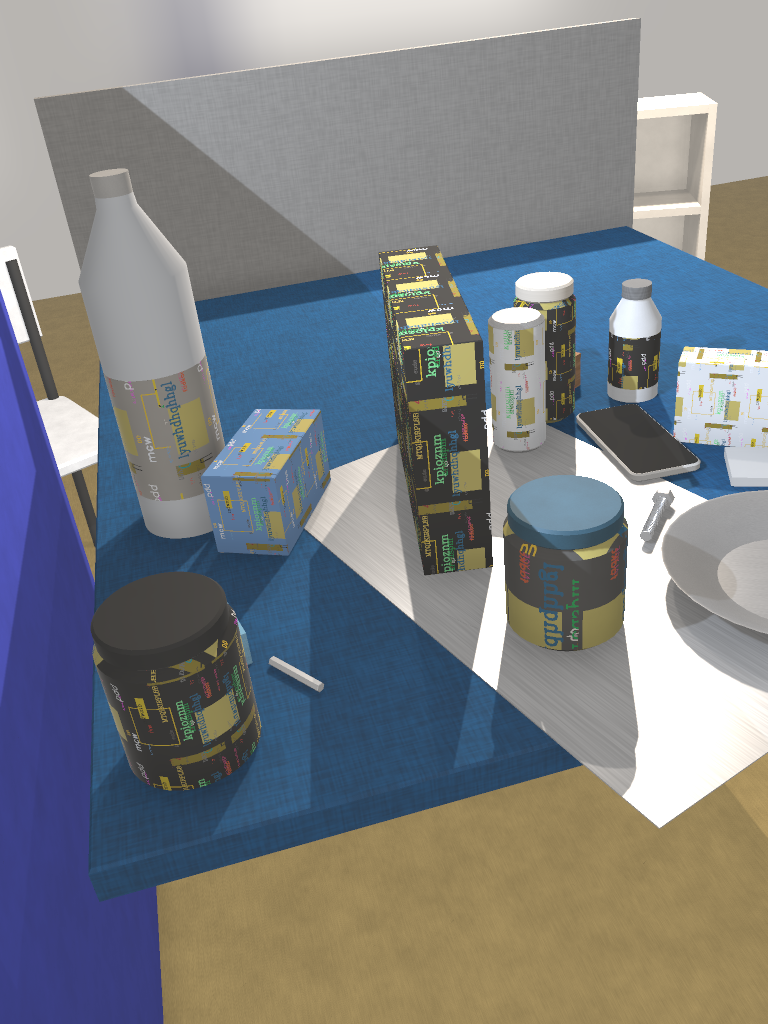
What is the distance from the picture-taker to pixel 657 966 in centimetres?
138.1

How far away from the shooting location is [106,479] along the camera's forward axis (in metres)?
0.946

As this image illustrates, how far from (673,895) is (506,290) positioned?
3.291ft

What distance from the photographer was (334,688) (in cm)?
63.6

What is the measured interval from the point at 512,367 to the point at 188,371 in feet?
0.980

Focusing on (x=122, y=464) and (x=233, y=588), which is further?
(x=122, y=464)

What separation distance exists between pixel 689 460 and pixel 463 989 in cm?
95.6

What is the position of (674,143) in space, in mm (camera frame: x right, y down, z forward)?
(654, -830, 2050)

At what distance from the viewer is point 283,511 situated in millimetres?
768

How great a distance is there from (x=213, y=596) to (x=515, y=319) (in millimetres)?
436

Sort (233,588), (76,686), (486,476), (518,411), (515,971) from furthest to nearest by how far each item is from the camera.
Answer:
(515,971), (76,686), (518,411), (233,588), (486,476)

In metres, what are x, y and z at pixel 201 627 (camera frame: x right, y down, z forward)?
(-0.105, 0.066, 0.524)

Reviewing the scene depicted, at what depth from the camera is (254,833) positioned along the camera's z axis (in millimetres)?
543

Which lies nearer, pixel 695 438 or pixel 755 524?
pixel 755 524

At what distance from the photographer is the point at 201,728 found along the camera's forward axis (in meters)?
0.542

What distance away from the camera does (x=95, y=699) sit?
65.2 cm

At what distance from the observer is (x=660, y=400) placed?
0.976m

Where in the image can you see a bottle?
(151, 358)
